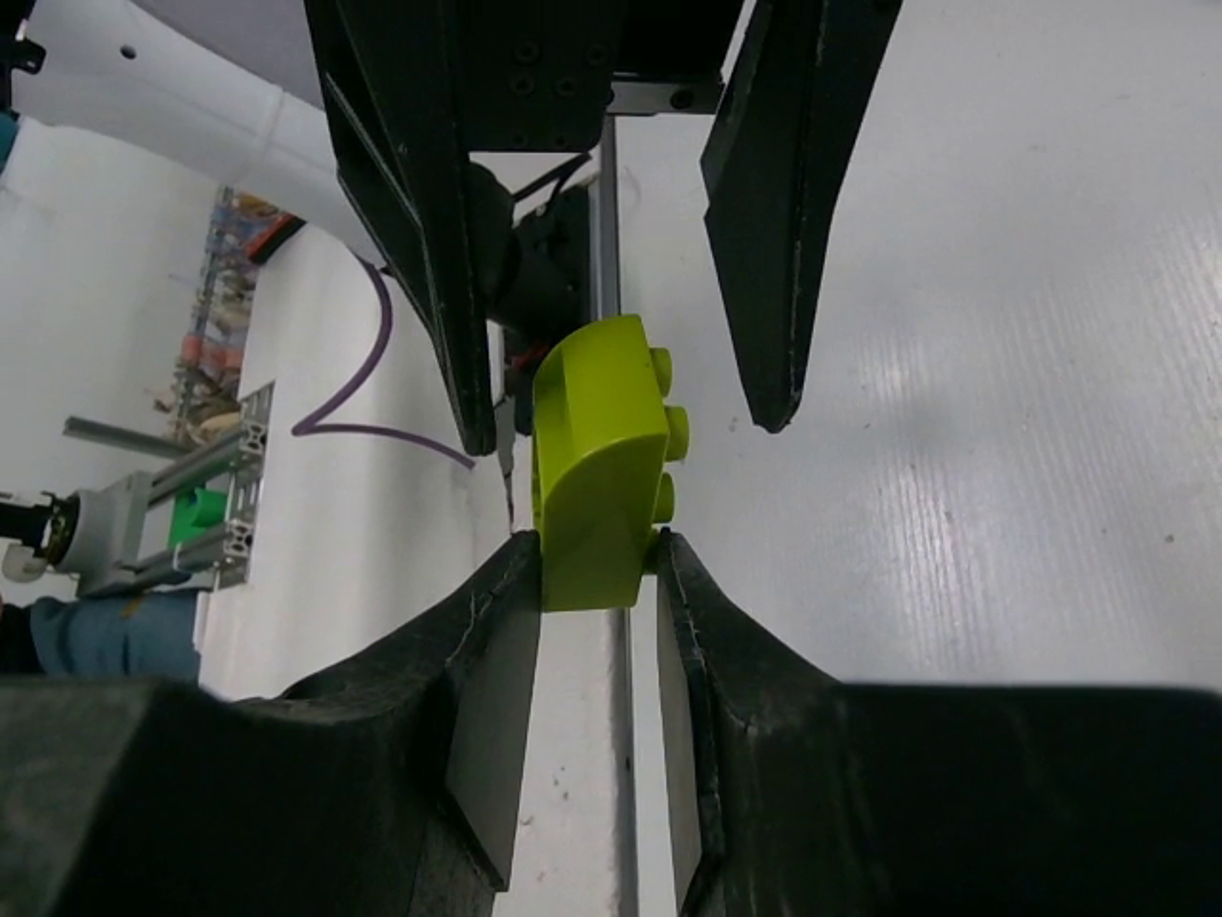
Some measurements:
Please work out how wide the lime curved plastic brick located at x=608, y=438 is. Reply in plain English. The lime curved plastic brick located at x=608, y=438 is roughly 2.2 cm across.
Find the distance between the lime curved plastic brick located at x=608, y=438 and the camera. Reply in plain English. The distance between the camera and the lime curved plastic brick located at x=608, y=438 comes out to 11.6 cm.
